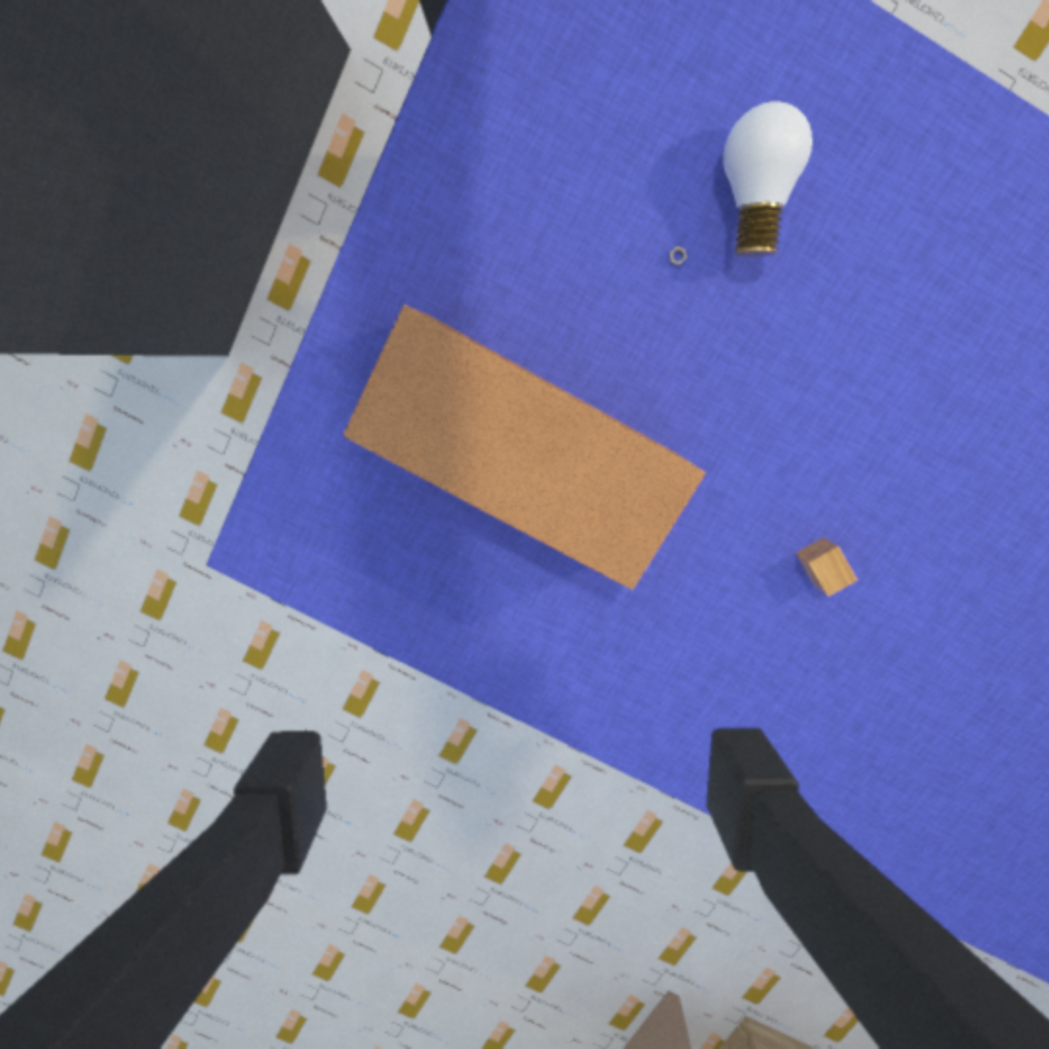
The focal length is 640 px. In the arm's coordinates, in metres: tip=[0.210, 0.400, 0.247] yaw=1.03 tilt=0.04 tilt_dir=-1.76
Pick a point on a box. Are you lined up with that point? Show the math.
Box: pixel (521, 447)
Spot straight below the gripper: (532, 476)
Error right in the picture ≈ -0.006 m
Error up in the picture ≈ 0.016 m
Picture right, in the arm's axes = (cos(yaw), sin(yaw)) = (cos(1.03), sin(1.03)) = (0.515, 0.857)
Picture up, in the arm's axes = (-sin(yaw), cos(yaw)) = (-0.857, 0.515)
Move = error right · picture right + error up · picture up = -0.006 · (0.515, 0.857) + 0.016 · (-0.857, 0.515) = (-0.017, 0.003) m
New position = tip + move = (0.210, 0.400) + (-0.017, 0.003) = (0.193, 0.403) m
Distance to move = √((-0.017)² + 0.003²) = 0.017 m
Lined up (within 0.02 m)? 0.017 < 0.02, so yes
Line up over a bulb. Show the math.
Bulb: pixel (764, 171)
Spot straight below the gripper: (532, 476)
Error right in the picture ≈ 0.129 m
Error up in the picture ≈ 0.166 m
Picture right, in the arm's axes = (cos(yaw), sin(yaw)) = (cos(1.03), sin(1.03)) = (0.515, 0.857)
Picture up, in the arm's axes = (-sin(yaw), cos(yaw)) = (-0.857, 0.515)
Move = error right · picture right + error up · picture up = 0.129 · (0.515, 0.857) + 0.166 · (-0.857, 0.515) = (-0.076, 0.196) m
New position = tip + move = (0.210, 0.400) + (-0.076, 0.196) = (0.134, 0.596) m
Distance to move = √((-0.076)² + 0.196²) = 0.210 m
Lined up already (within 0.02 m)? 0.210 ≥ 0.02, so no
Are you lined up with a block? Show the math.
Block: pixel (826, 566)
Spot straight below the gripper: (532, 476)
Error right in the picture ≈ 0.199 m
Error up in the picture ≈ -0.071 m
Picture right, in the arm's axes = (cos(yaw), sin(yaw)) = (cos(1.03), sin(1.03)) = (0.515, 0.857)
Picture up, in the arm's axes = (-sin(yaw), cos(yaw)) = (-0.857, 0.515)
Move = error right · picture right + error up · picture up = 0.199 · (0.515, 0.857) + (-0.071) · (-0.857, 0.515) = (0.163, 0.134) m
New position = tip + move = (0.210, 0.400) + (0.163, 0.134) = (0.373, 0.534) m
Distance to move = √(0.163² + 0.134²) = 0.211 m
Lined up (within 0.02 m)? 0.211 ≥ 0.02, so no
